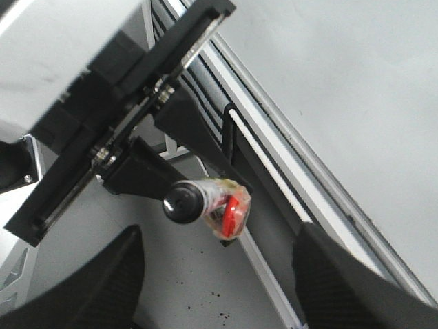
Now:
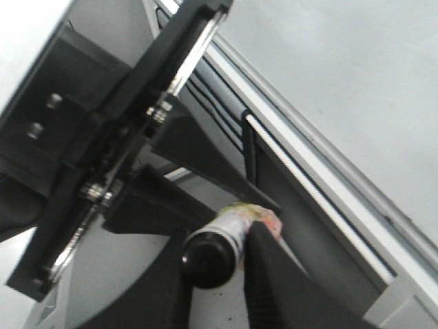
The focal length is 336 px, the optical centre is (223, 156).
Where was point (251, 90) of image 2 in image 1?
[236, 85]
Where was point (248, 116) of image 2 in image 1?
[230, 111]
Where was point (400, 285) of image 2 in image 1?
hidden
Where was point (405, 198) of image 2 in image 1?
[367, 200]
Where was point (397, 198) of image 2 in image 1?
[361, 199]
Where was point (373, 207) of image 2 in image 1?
[338, 207]
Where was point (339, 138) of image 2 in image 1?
[315, 140]
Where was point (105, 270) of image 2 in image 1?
[69, 249]
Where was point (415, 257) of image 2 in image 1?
[370, 255]
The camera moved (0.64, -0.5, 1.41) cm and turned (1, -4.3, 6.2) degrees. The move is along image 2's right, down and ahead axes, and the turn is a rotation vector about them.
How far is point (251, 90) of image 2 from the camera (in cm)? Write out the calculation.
Same point in image 1: (236, 85)
Lens distortion: small
Without the rotation = (236, 85) rotated by (-1, 4.3, -6.2) degrees = (254, 88)
Shift in x = 254 - 251 = 3 px, too small to triangulate
Depth ~ 46.4 cm
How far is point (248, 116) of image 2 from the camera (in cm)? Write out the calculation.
Same point in image 1: (230, 111)
Lens distortion: small
Without the rotation = (230, 111) rotated by (-1, 4.3, -6.2) degrees = (251, 115)
Shift in x = 251 - 248 = 3 px, too small to triangulate
Depth ~ 51.8 cm
